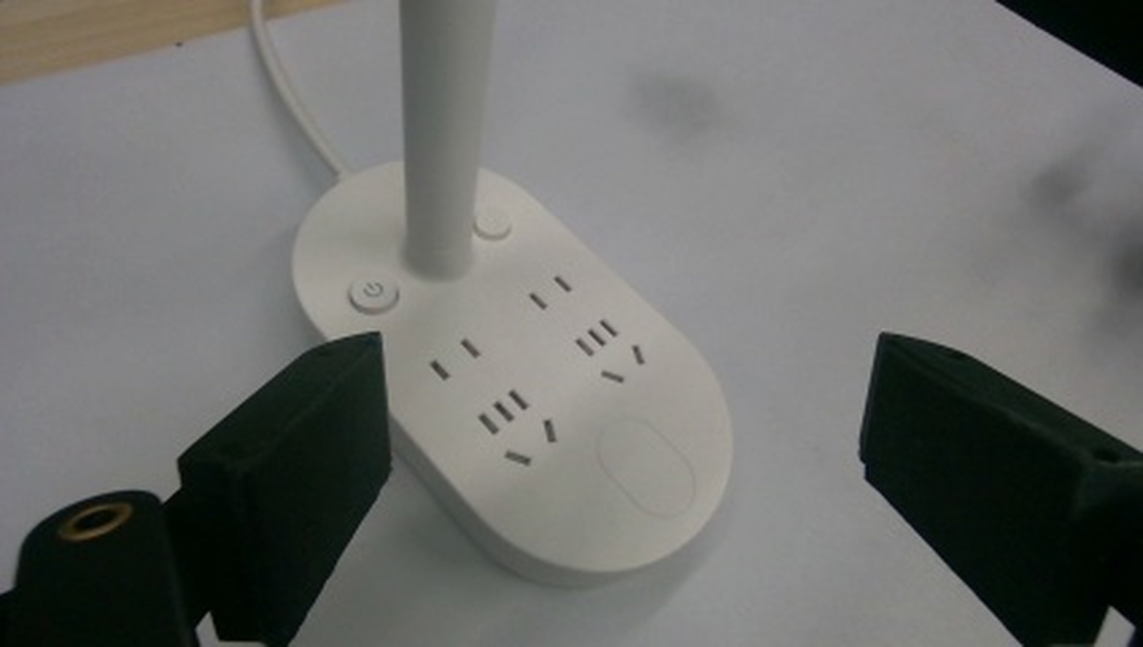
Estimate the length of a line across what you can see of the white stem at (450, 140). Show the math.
Physical size ≈ 2.1 cm
Opposite edges: (405, 140), (481, 140)
Size in the image = 481 − 405 = 76 px
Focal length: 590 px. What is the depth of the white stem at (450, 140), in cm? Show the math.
Depth = focal length × physical size ÷ size in the image = 590 × 2.1 ÷ 76 = 16.3 cm
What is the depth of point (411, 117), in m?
0.155
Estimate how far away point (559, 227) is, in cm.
23.0
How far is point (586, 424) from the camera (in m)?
0.189
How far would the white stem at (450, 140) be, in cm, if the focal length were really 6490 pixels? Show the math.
Depth = focal length × physical size ÷ size in the image = 6490 × 2.1 ÷ 76 = 179.3 cm
